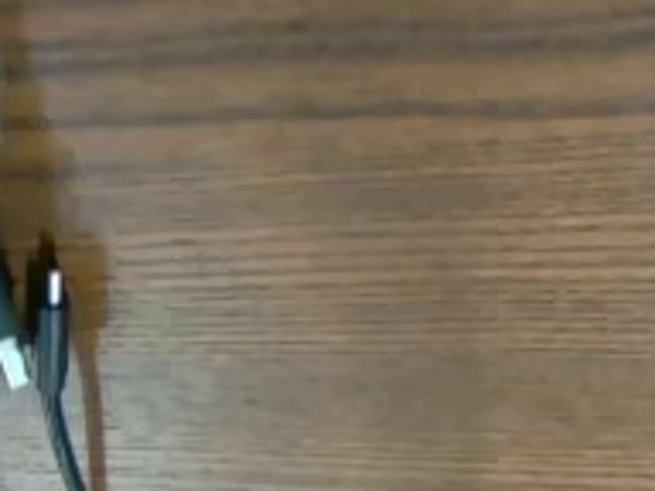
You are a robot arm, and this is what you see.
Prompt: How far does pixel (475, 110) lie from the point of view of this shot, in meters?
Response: 0.167 meters

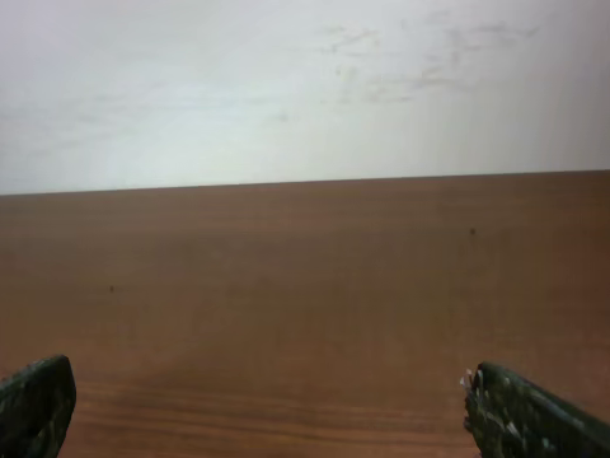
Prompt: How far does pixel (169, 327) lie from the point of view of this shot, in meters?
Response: 0.364 meters

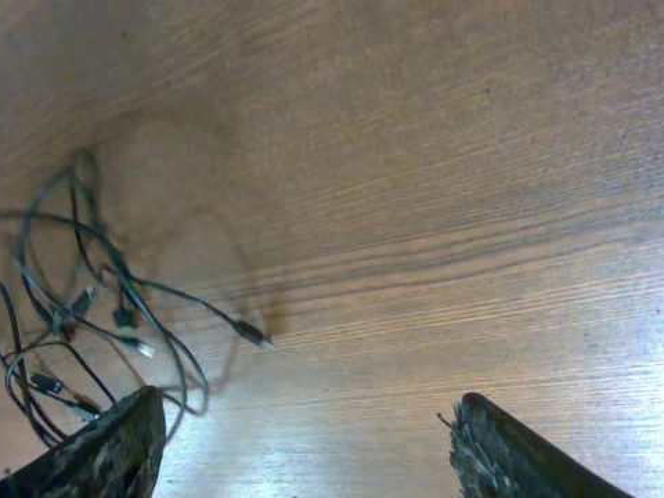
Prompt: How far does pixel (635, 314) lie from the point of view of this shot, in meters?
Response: 0.244 meters

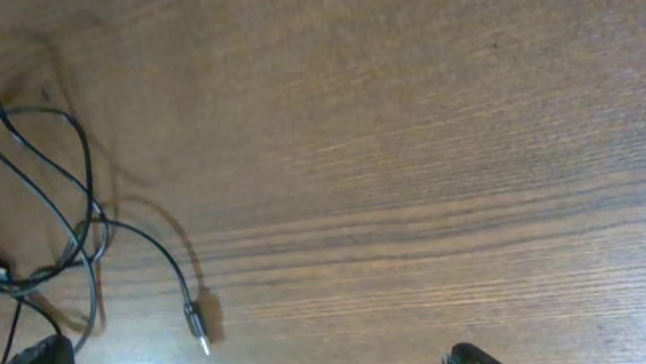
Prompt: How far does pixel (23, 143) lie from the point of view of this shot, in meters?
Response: 0.358 meters

